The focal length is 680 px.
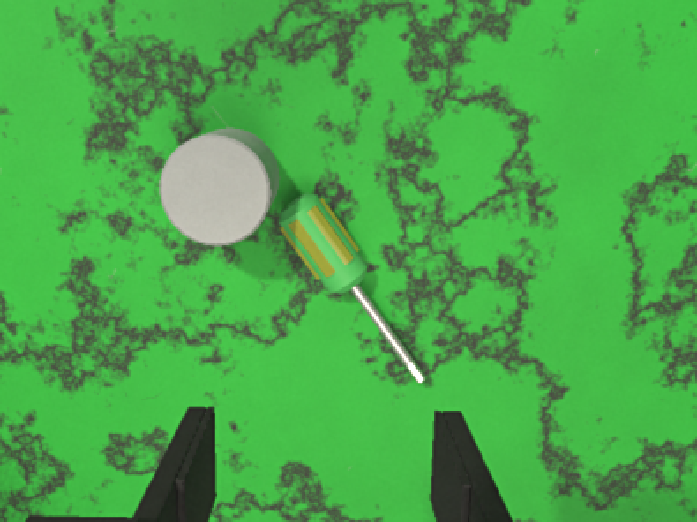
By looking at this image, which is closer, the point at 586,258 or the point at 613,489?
the point at 586,258

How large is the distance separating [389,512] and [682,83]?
0.715 feet

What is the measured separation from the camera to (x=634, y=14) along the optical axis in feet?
0.862

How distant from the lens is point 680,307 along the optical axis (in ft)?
0.958

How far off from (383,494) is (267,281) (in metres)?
0.114

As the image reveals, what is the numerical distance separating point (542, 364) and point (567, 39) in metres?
0.132

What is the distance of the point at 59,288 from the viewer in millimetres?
284

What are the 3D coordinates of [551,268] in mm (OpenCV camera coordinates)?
(83, 3, 287)

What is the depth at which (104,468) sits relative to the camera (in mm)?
306

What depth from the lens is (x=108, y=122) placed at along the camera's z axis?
0.268 m

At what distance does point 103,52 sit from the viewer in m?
0.261

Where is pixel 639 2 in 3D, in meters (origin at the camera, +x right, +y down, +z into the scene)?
(0.108, -0.096, 0.262)

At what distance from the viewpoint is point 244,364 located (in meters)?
0.294

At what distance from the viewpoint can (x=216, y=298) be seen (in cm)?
28.7

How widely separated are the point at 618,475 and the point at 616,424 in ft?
0.084

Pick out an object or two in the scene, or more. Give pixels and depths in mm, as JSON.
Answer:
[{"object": "cylinder", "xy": [219, 186], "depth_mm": 234}, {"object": "screwdriver", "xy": [336, 260], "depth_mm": 264}]
